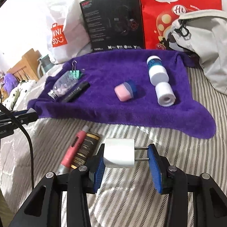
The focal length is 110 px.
(1) Estimate depth: the dark tube located at [85, 149]. (in millimetres) Answer in JSON.
Solution: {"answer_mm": 160}
(2) delta depth the pink case located at [123, 91] vs the pink pen located at [73, 149]? (in millimetres) Answer in JSON.
Solution: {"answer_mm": 35}
(3) What distance is the white wall charger located at [119, 152] from the camera at? (in millimetres) Answer in JSON.
Solution: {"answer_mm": 97}
(4) Taking 70 millimeters as the threshold, is the white cap located at [165, 94] beyond it from the camera? Answer in JSON.
Solution: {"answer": true}
